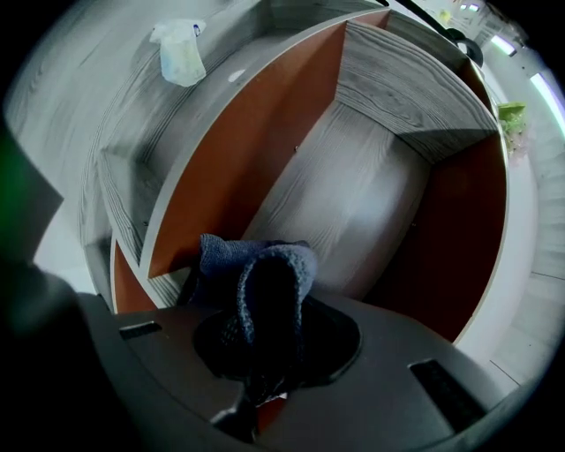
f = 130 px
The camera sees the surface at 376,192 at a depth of 0.165 metres.
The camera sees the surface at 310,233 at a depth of 0.179 metres.
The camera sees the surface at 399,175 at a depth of 0.158 metres.
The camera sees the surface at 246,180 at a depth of 0.122 metres.
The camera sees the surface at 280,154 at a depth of 0.149 metres.
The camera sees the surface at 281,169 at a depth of 0.177 metres.
